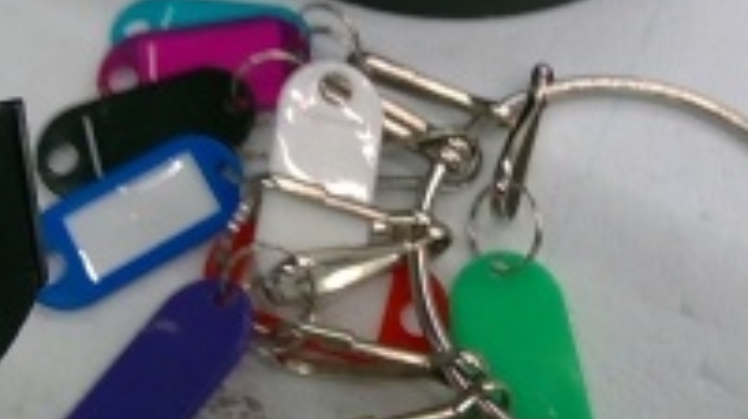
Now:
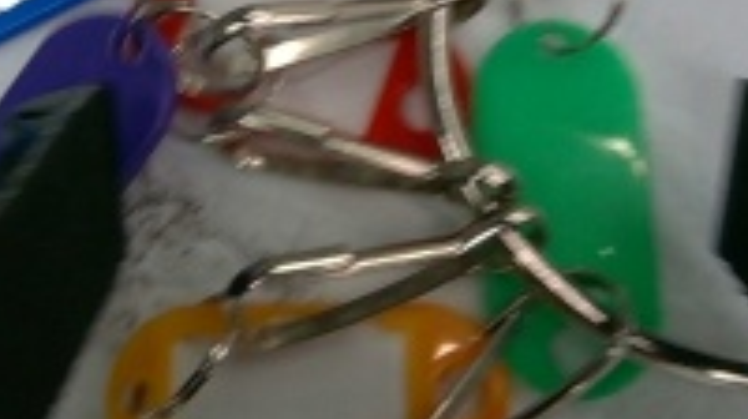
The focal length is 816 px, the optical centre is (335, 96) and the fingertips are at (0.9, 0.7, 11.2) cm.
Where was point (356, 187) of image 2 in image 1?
[374, 381]
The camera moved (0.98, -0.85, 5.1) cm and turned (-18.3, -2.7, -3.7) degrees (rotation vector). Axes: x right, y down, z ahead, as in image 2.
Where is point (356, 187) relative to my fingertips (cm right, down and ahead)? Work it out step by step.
Same point in image 1: (374, 381)
Lens distortion: small
Corrected for the turn = (374, 381) rotated by (18.3, 2.7, 3.7) degrees = (400, 113)
Parallax in y = 113 - 187 = -74 px
Pixels from centre = 113 - 96 = 17 px
Depth = (focal length × move down - pixels from centre × move ahead) / parallax = (816 × (-0.85) - 17 × 5.1) / (-74) = (-693.6 - 86.7) / (-74) = -780.3 / (-74) = 10.5 cm
Right of the camera = (x - centre x) × depth / focal length = (356 - 335) × 10.5 / 816 = 0.3 cm
Down from the camera = (y - centre y) × depth / focal length = (187 - 96) × 10.5 / 816 = 1.2 cm
Offset = (right, down, depth) - fingertips = (0.3, 1.2, 10.5) - (0.9, 0.7, 11.2) = (-0.6, 0.5, -0.7) cm
Between the fingers? yes
